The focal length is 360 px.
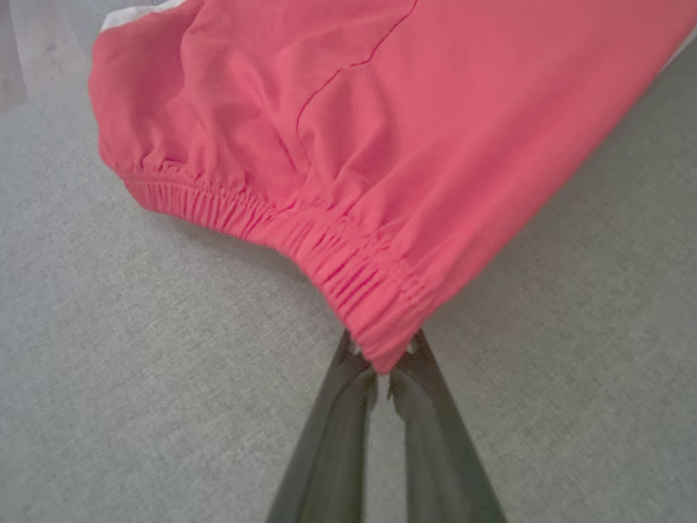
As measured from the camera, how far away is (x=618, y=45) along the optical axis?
0.470ft

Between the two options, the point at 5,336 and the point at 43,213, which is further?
the point at 43,213

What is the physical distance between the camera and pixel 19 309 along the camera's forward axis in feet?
0.587

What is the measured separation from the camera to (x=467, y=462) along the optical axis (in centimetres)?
5.8

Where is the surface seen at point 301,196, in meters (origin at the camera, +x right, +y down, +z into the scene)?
(-0.018, -0.025, 0.142)

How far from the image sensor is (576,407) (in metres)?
0.124

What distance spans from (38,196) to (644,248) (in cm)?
32.0

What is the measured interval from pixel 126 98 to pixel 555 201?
0.666ft

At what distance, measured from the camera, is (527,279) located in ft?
0.471

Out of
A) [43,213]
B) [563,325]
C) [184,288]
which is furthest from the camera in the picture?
[43,213]

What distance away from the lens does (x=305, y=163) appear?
148 millimetres

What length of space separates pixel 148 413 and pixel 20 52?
1.572m

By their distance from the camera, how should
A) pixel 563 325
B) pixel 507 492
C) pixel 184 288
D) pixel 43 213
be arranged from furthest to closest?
pixel 43 213 → pixel 184 288 → pixel 563 325 → pixel 507 492

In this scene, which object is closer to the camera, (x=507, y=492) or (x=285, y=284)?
(x=507, y=492)

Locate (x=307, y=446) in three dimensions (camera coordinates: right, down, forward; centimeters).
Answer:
(-0.7, 3.3, 6.2)

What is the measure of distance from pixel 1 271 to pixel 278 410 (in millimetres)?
174

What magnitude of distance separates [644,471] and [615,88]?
149 millimetres

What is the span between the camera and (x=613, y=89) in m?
0.133

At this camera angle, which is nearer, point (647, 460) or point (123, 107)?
point (647, 460)

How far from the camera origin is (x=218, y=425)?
0.444ft

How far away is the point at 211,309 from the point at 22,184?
170mm

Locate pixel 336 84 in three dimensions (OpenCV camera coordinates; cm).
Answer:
(-0.5, -7.7, 15.9)

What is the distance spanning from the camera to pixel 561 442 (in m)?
0.120
